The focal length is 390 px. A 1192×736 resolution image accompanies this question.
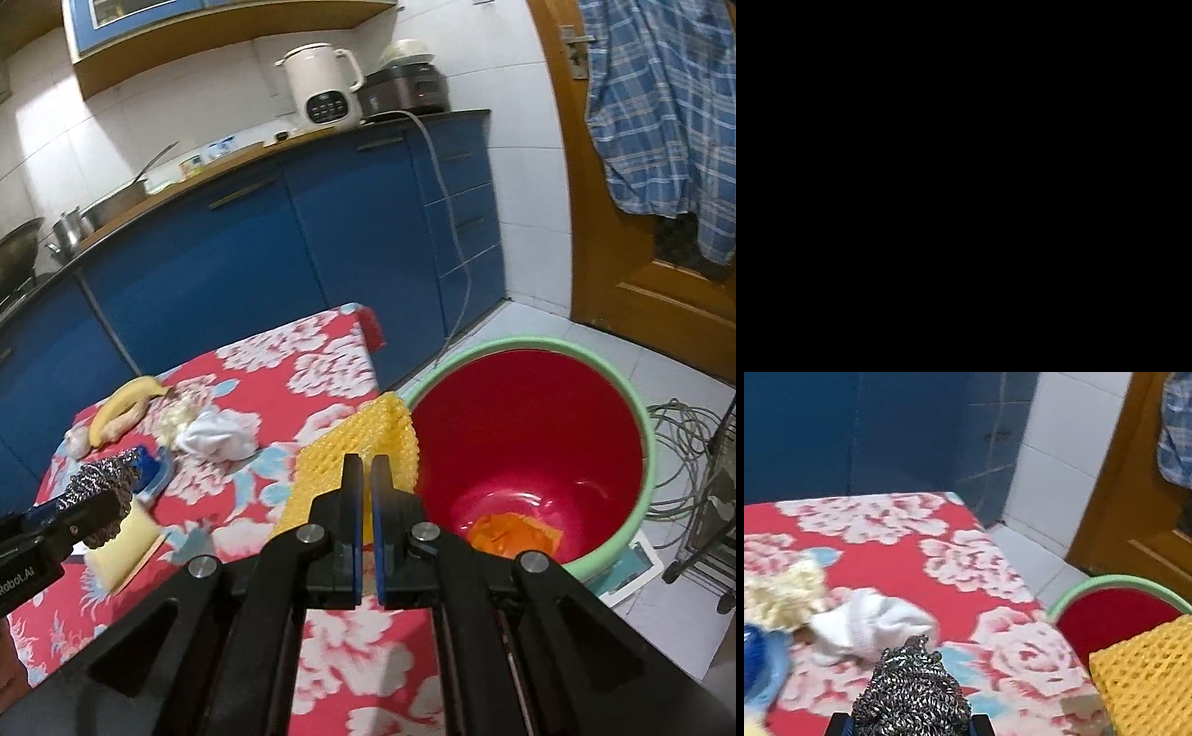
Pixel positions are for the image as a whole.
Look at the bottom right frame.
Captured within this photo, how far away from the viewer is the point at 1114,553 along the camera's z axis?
4.333 feet

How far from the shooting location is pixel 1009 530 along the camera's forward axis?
156.2 centimetres

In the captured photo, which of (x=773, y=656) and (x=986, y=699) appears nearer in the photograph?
(x=773, y=656)

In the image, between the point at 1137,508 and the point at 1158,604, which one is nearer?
the point at 1158,604

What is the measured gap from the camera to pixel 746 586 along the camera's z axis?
0.25 m

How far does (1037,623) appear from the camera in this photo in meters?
0.32

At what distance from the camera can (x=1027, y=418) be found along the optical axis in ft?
4.33

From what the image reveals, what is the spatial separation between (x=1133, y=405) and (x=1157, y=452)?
0.16 meters

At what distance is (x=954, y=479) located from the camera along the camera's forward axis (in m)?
1.12

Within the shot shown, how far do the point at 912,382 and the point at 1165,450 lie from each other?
0.75m

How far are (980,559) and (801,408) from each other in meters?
0.45

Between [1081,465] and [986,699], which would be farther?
[1081,465]

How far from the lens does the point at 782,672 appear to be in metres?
0.22

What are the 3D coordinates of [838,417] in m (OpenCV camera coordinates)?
(-0.232, -0.263, 0.680)

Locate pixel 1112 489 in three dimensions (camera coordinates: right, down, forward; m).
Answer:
(0.480, -0.227, 1.238)

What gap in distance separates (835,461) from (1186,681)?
2.318ft

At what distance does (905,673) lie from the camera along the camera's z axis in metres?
0.12
